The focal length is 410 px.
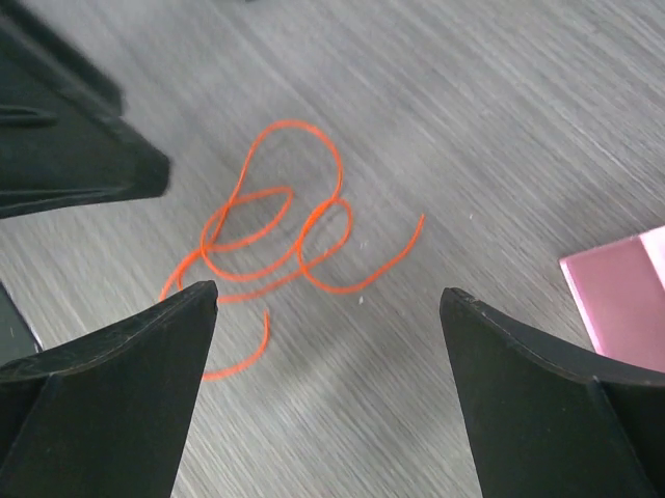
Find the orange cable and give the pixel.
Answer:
(301, 244)

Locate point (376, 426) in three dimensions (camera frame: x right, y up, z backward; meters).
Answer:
(0.023, -0.097, -0.219)

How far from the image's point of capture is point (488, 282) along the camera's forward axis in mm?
223

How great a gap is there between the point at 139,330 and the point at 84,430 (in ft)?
0.09

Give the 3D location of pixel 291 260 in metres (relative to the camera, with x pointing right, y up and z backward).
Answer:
(-0.025, -0.007, -0.239)

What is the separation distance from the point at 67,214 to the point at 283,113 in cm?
15.5

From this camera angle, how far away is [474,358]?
0.12m

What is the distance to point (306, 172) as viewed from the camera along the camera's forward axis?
0.25 metres

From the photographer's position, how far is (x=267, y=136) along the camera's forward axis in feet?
0.83

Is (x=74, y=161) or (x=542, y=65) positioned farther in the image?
(x=542, y=65)

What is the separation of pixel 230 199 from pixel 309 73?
9.4cm

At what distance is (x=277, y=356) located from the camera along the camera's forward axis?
232 millimetres

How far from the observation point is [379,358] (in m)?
0.22

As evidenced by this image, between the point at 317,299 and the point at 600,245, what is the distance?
157 mm

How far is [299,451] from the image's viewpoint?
22.2 cm

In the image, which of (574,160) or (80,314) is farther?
(80,314)

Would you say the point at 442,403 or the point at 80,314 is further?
the point at 80,314

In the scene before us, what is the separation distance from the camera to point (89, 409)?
7.4 cm
